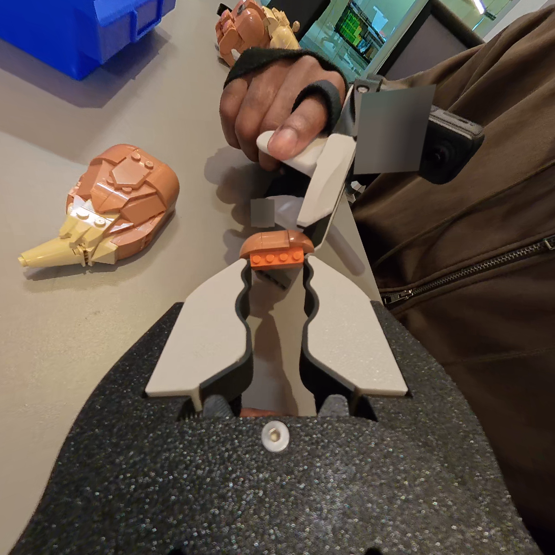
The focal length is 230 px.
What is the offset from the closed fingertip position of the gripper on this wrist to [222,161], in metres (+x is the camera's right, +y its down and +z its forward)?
(-0.057, -0.112, 0.099)

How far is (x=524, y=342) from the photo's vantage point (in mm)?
206

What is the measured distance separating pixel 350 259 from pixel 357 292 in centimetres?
19.9

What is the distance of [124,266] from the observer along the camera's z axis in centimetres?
14.5

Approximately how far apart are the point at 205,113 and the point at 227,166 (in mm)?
80

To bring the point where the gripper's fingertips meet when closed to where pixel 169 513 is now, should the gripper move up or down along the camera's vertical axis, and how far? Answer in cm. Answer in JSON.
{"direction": "down", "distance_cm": 5.0}

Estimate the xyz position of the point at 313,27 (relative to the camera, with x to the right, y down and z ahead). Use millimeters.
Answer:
(597, -4175, 3894)

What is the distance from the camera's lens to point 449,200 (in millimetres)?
276

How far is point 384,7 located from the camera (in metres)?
3.187

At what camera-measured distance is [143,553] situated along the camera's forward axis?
0.119 feet

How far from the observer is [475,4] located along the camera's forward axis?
3.341 metres

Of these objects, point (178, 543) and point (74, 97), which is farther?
point (74, 97)

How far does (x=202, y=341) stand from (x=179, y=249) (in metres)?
0.113

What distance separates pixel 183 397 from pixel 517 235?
31.4 centimetres

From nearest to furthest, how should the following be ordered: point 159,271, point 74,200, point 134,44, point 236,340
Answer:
point 236,340, point 74,200, point 159,271, point 134,44

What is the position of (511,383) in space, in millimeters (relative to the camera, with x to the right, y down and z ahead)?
(206, 94, 205)

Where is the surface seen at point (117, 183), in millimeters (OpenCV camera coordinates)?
(-90, -53, 130)

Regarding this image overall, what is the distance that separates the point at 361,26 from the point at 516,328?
5312 mm

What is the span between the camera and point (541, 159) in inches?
8.76

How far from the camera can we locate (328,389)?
6.9 centimetres

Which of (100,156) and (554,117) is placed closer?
(100,156)

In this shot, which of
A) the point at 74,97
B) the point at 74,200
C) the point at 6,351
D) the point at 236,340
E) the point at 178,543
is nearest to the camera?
the point at 178,543

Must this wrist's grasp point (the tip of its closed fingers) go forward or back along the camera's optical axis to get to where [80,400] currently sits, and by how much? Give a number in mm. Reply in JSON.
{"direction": "back", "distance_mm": 36}

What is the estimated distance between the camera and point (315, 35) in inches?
153.65

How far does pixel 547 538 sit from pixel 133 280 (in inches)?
15.05

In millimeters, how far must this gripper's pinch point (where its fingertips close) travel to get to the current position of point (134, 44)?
309

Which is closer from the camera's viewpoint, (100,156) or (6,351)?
(6,351)
